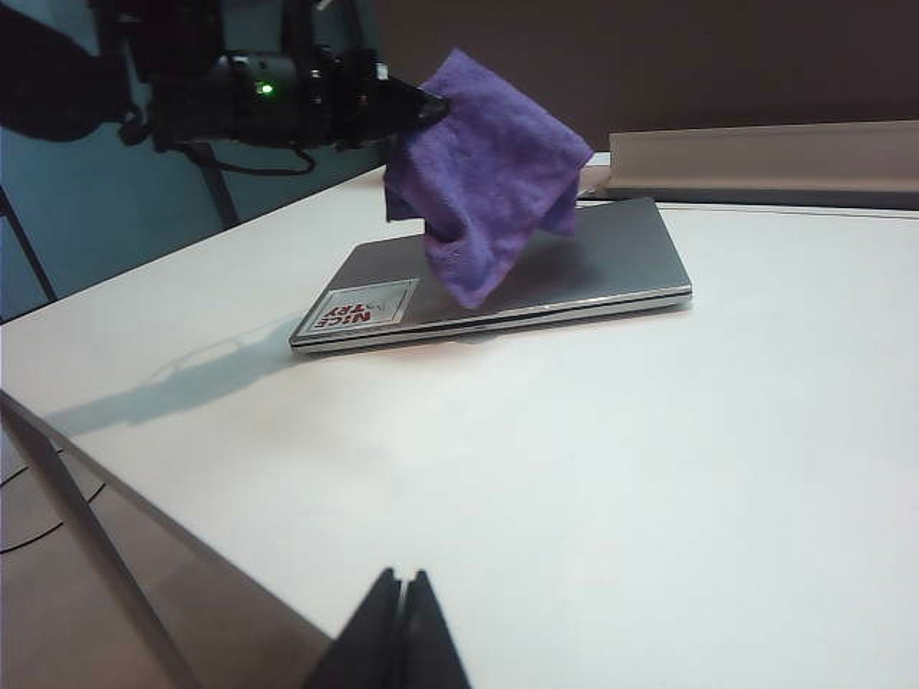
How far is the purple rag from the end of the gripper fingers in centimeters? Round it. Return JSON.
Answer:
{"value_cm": 44}
